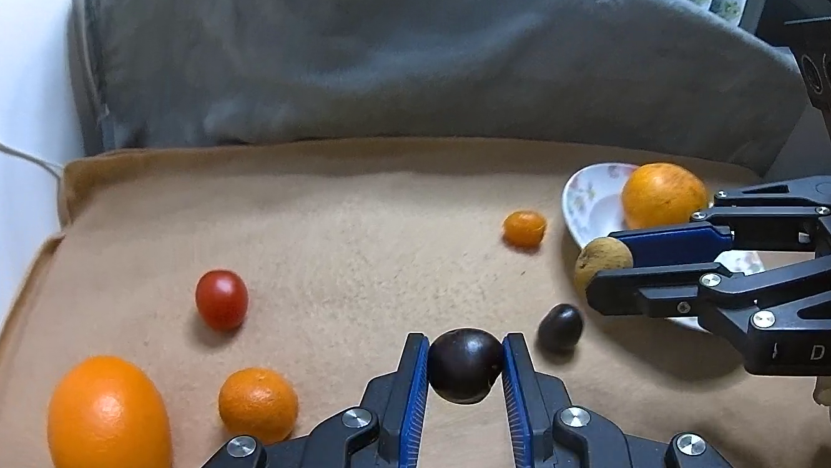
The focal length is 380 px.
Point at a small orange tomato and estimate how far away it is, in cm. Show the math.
Pixel: (523, 229)
Endpoints: (502, 226), (544, 231)
Size in pixels = √((544 − 502)² + (231 − 226)²) = 42 px
Real size ≈ 2.8 cm
Distance from the camera = focal length × real size ÷ size in pixels = 380 × 2.8 ÷ 42 = 25.3 cm
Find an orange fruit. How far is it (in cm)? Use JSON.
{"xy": [256, 402], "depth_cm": 13.0}
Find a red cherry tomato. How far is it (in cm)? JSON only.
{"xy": [221, 294], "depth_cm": 16.7}
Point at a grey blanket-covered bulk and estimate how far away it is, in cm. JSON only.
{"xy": [225, 37], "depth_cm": 21.4}
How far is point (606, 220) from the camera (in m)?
0.28
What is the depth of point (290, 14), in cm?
21.2
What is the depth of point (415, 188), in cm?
28.3
